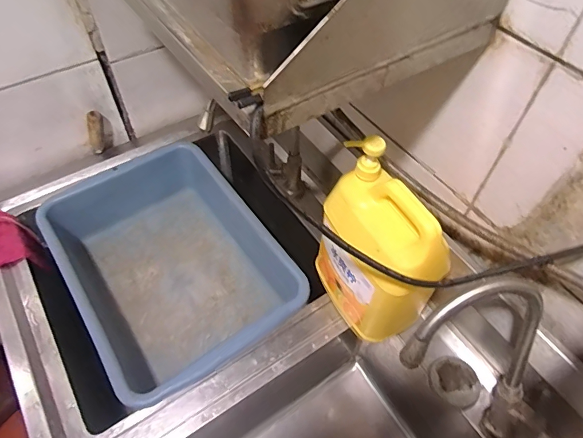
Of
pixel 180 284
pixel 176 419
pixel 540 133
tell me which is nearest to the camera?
pixel 540 133

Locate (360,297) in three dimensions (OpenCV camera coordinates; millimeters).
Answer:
(102, 116, 628)

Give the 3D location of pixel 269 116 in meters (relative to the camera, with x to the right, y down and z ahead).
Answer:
(-0.019, -0.089, 0.368)

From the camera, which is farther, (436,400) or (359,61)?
(436,400)

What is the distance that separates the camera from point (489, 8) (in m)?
0.457

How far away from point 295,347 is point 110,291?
46.8 cm

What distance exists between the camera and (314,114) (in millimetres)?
402

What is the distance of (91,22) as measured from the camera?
79.4 cm

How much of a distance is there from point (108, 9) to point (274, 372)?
721mm

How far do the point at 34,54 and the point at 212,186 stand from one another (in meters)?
0.455

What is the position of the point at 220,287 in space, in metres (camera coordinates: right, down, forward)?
(-0.161, 0.154, 0.958)

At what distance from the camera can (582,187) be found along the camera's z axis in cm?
49.8

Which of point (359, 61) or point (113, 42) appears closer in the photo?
point (359, 61)

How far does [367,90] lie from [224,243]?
0.657m

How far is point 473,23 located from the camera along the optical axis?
460 mm

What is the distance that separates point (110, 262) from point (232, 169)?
1.224 ft

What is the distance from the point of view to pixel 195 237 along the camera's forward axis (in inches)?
39.99

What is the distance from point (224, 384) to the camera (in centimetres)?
69.1

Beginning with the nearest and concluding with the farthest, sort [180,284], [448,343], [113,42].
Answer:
[448,343] < [113,42] < [180,284]

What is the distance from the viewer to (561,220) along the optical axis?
0.535 metres

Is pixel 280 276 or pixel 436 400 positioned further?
pixel 280 276

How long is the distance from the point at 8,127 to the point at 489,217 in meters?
0.906

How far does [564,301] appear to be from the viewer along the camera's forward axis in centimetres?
60.2
